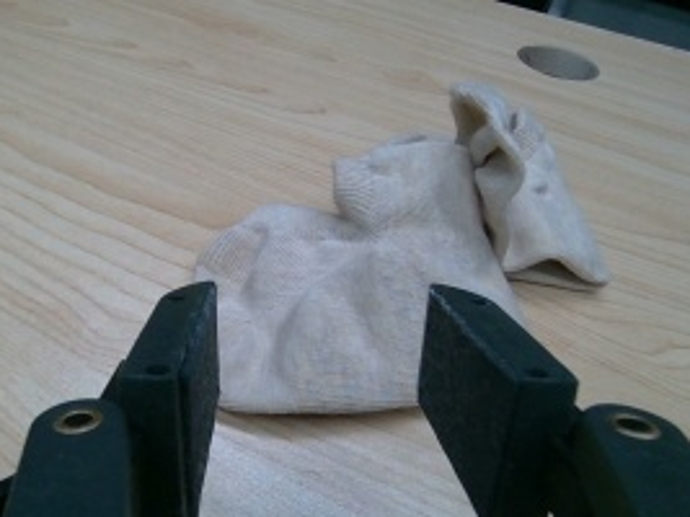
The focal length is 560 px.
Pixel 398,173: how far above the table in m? 0.035 m
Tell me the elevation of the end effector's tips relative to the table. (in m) 0.048 m
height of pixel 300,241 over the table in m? 0.018 m
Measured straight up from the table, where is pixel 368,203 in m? 0.031 m
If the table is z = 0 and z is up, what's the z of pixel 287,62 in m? 0.000 m
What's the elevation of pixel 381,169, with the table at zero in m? 0.036 m
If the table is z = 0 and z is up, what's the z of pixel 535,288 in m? 0.000 m
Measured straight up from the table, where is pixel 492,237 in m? 0.019 m
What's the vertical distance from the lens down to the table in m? 0.134 m
